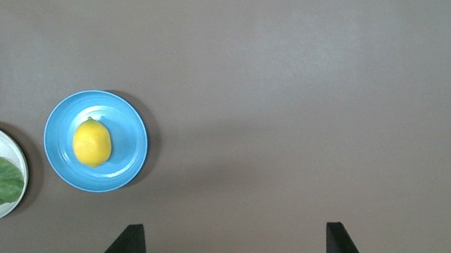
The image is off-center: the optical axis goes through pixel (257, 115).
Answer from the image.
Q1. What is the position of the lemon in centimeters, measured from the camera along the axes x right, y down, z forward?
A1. -29.6, 4.4, 54.9

